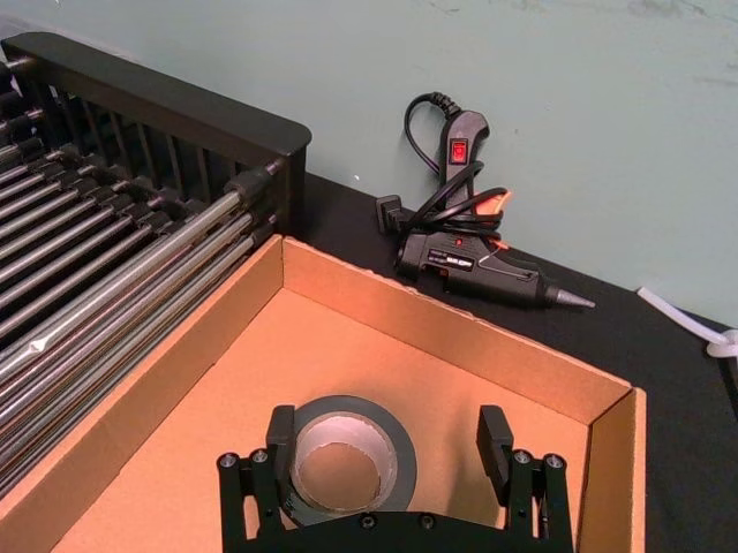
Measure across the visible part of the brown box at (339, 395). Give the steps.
Actual span ≈ 22.7 cm
Edges: (110, 395), (644, 395)
Span in the image = 644 − 110 = 534 px
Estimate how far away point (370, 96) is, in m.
0.306
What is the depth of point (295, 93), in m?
0.332
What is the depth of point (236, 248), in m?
0.232
